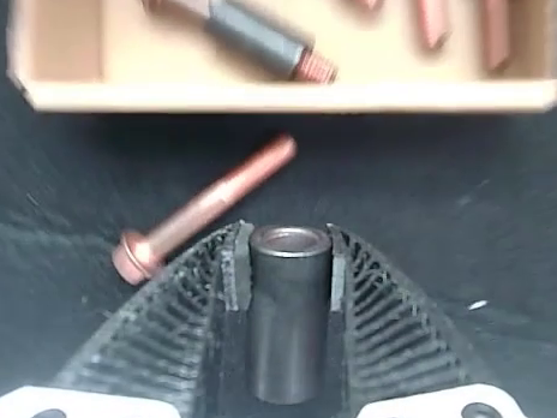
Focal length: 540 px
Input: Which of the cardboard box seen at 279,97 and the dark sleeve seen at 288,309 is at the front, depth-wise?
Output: dark sleeve
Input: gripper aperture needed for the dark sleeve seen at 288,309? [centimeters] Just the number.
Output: 1.8
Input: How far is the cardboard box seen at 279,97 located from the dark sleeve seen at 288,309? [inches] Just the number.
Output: 2.7
